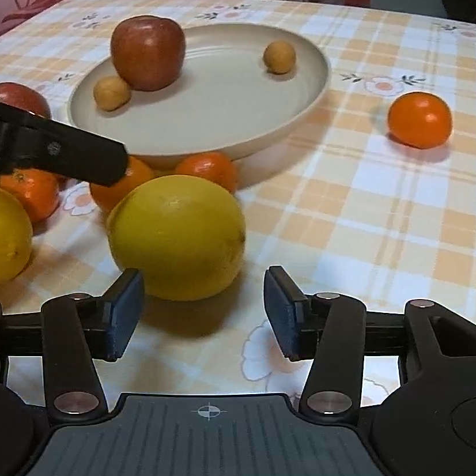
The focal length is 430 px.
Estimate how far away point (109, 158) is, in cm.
16.9
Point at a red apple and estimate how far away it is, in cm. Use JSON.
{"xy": [147, 51], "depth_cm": 31.4}
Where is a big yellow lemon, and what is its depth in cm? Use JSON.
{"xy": [176, 237], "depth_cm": 16.8}
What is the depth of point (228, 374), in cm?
16.6
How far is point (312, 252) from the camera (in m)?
0.207
